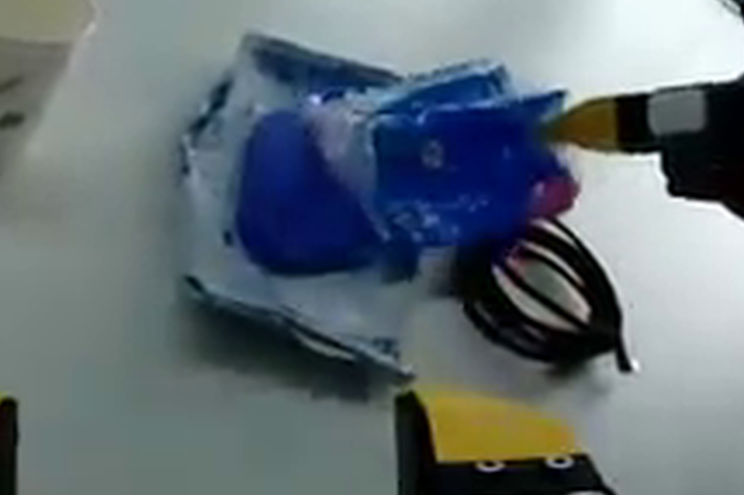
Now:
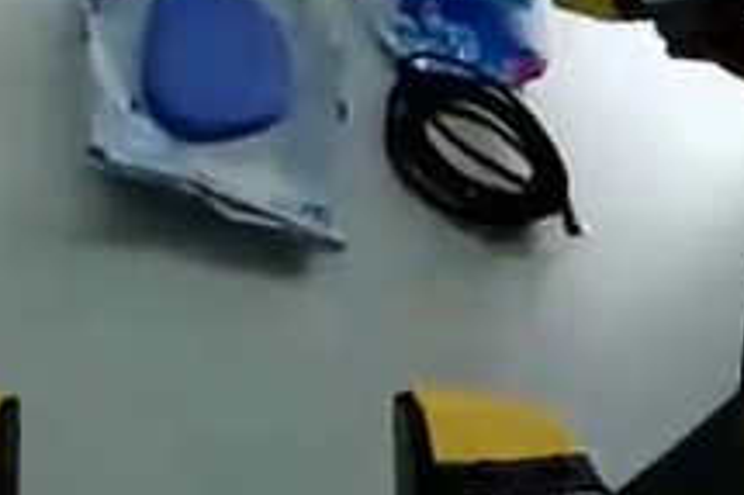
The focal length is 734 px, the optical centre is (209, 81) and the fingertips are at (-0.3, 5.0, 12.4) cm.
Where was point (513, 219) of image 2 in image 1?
[570, 357]
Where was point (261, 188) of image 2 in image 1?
[338, 321]
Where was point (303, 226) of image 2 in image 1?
[375, 358]
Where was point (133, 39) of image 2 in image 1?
[229, 175]
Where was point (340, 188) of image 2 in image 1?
[411, 323]
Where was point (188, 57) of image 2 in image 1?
[278, 193]
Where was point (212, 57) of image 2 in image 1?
[301, 193]
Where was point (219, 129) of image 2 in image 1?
[304, 264]
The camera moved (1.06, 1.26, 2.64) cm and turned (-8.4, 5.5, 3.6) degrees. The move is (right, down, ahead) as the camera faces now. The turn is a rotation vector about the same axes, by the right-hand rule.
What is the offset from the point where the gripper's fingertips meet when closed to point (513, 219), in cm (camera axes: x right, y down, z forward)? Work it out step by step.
Same point in image 1: (570, 357)
Lens distortion: too large to triangulate
Depth by eye ≈ 32.6 cm
Right of the camera ≈ 14.6 cm
Down from the camera ≈ 6.6 cm
Offset = (right, down, depth) − fingertips = (14.6, 6.6, 32.6) − (-0.3, 5.0, 12.4) = (14.9, 1.6, 20.2) cm
Between the fingers? no
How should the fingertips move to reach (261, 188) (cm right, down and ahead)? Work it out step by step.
Same point in image 1: (338, 321)
Lens distortion: too large to triangulate
Depth by eye ≈ 28.9 cm
Right of the camera = (x − centre x) × depth ÷ focal length = (261 − 209) × 28.9 ÷ 734 = 2.0 cm
Down from the camera = (y − centre y) × depth ÷ focal length = (188 − 81) × 28.9 ÷ 734 = 4.2 cm
Offset = (right, down, depth) − fingertips = (2.0, 4.2, 28.9) − (-0.3, 5.0, 12.4) = (2.3, -0.8, 16.5) cm
Between the fingers? no
